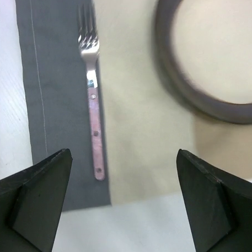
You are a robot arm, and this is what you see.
Tell me the distance from the viewpoint to the fork at pixel x=92, y=118. Give it in cm. 28.8 cm
camera to the surface at x=177, y=150 distance pls
Give it in cm. 29.0 cm
depth from camera for the surface at x=105, y=176
Give it in cm. 28.6 cm
Depth of the surface at x=172, y=195 from the viewer? Give it in cm. 29.6 cm
Check: the surface at x=74, y=202 nearer than 10 cm to camera? (Y/N) N
Which is at less depth: the surface at x=5, y=209 or the surface at x=116, y=142? The surface at x=5, y=209
